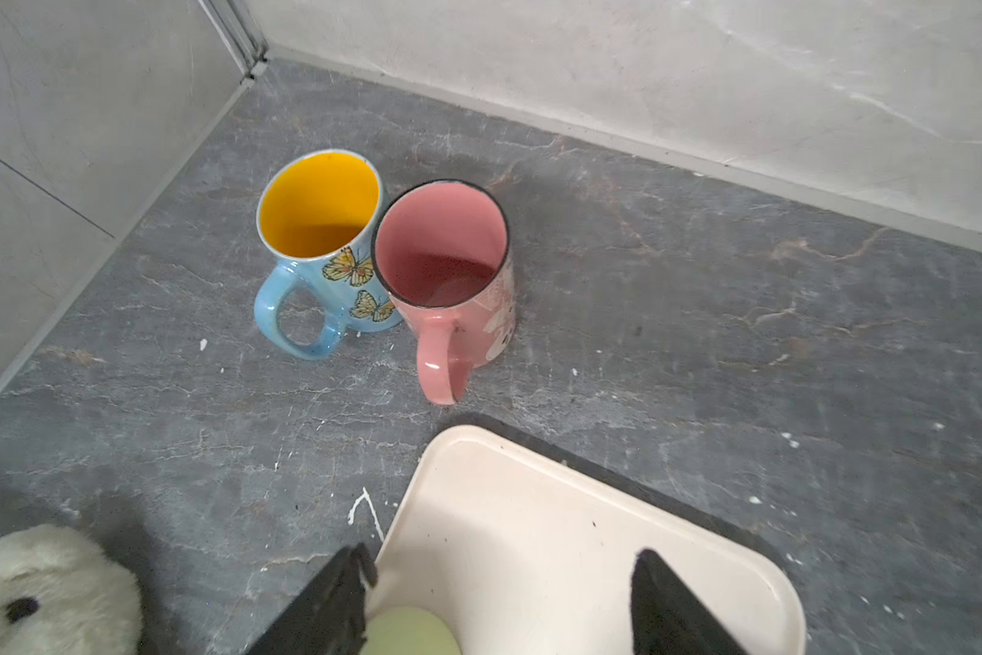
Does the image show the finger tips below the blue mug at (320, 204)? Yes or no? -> Yes.
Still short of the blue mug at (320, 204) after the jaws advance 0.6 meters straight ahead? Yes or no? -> No.
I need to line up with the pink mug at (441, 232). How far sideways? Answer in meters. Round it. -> Close to 0.04 meters left.
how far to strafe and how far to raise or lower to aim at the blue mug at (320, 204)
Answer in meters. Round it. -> It needs 0.13 meters left and 0.03 meters up.
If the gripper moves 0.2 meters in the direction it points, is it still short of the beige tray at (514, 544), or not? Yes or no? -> No.
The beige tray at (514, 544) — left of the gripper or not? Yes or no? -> No.
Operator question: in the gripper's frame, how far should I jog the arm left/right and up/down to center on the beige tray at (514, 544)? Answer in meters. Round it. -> It's 0.01 meters right and 0.17 meters down.
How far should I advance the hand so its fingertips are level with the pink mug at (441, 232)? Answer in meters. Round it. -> 0.23 meters ahead.
